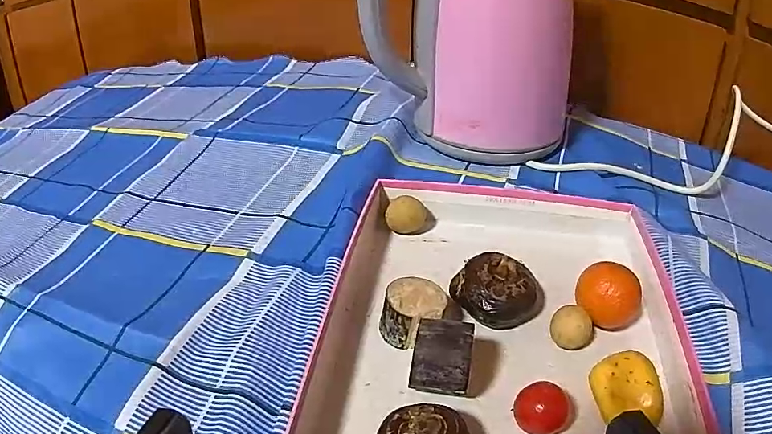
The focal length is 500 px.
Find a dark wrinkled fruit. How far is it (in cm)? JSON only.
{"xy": [492, 288], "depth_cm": 26.9}
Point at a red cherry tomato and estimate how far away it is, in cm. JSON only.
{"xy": [542, 408], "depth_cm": 21.0}
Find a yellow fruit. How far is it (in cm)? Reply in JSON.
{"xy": [622, 382], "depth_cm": 21.9}
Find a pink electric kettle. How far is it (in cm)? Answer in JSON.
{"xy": [488, 75], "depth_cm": 37.6}
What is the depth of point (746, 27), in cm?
40.9
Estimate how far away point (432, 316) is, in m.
0.255
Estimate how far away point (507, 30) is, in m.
0.353
